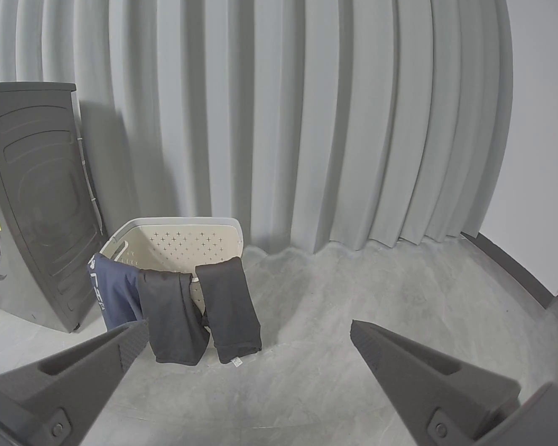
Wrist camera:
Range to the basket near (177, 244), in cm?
70.4 cm
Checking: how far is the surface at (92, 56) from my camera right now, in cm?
54.3 cm
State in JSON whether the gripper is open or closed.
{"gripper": "open"}
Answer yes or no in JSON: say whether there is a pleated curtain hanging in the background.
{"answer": "yes"}
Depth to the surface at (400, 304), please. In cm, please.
86.9 cm
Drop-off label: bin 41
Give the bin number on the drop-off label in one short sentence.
The drop-off label says bin 41.
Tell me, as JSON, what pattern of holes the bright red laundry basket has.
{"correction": "The basket is not bright red; it is cream or off-white.", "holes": "small cross- or star-shaped holes"}
